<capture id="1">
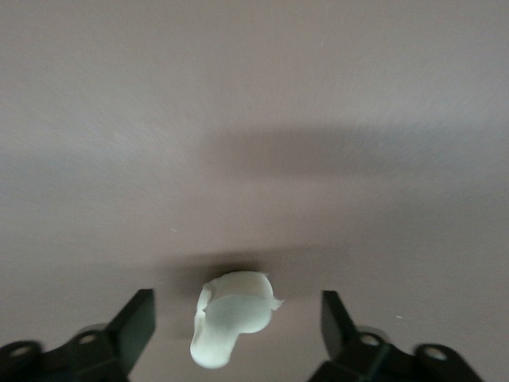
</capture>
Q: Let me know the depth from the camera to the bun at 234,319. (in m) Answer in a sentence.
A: From the viewpoint of this photo, the bun at 234,319 is 0.167 m away.
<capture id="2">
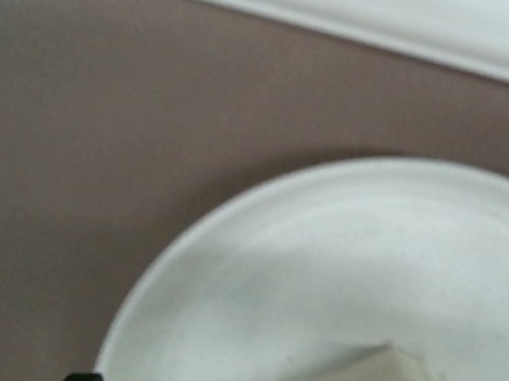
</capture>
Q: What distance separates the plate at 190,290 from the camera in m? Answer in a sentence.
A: Seen from the camera, the plate at 190,290 lies at a depth of 0.240 m.
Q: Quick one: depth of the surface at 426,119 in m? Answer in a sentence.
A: The z-distance from the camera to the surface at 426,119 is 0.231 m.
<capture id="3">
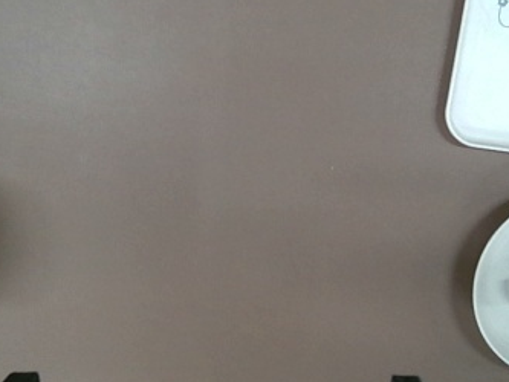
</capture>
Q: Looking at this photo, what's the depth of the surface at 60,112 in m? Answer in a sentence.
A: The surface at 60,112 has a depth from the camera of 0.592 m.
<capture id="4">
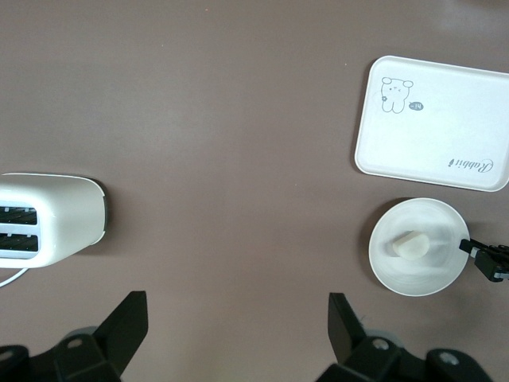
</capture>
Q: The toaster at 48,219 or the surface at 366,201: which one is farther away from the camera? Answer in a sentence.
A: Of the toaster at 48,219 and the surface at 366,201, the one farther from the camera is the surface at 366,201.
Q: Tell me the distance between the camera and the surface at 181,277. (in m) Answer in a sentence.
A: The surface at 181,277 appears at a camera distance of 0.626 m.
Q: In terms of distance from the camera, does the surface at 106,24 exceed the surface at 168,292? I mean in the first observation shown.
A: No.
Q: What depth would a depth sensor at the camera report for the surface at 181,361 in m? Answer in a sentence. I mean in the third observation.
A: In camera coordinates, the surface at 181,361 has a depth of 0.629 m.
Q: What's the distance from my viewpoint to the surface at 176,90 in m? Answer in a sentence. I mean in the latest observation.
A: The distance between the lens and the surface at 176,90 is 0.578 m.
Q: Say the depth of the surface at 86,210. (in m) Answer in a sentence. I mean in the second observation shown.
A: The surface at 86,210 lies at roughly 0.252 m from the camera.
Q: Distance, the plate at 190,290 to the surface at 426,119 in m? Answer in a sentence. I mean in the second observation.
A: The Euclidean distance from the plate at 190,290 to the surface at 426,119 measures 0.096 m.
